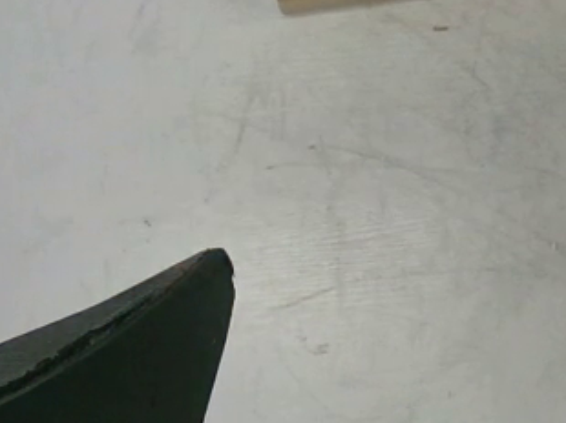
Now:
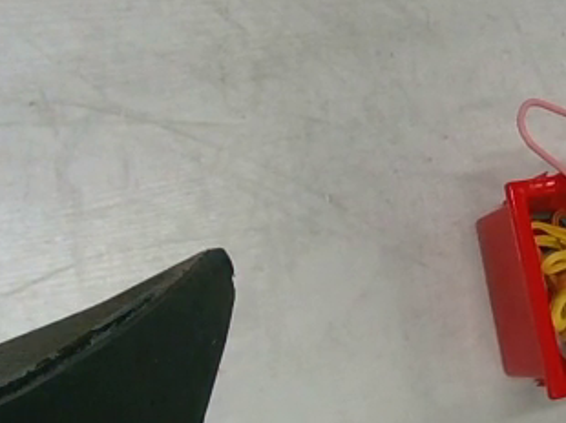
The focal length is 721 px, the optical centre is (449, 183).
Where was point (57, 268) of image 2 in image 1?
[322, 289]
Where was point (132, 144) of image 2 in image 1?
[388, 186]
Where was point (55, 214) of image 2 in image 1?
[324, 242]
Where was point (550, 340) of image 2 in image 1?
out of view
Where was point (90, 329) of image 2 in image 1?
on the gripper
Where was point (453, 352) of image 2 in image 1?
out of view
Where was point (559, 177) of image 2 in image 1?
out of view
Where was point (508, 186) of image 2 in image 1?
out of view
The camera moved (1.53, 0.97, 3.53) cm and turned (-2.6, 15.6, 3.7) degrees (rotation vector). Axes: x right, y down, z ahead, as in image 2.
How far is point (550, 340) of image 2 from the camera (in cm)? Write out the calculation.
Match in image 1: out of view, so can't triangulate
Depth by eye ~ 38.4 cm
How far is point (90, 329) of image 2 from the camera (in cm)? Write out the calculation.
Match in image 1: it moves with the camera, so can't triangulate
Depth by eye ~ 9.9 cm
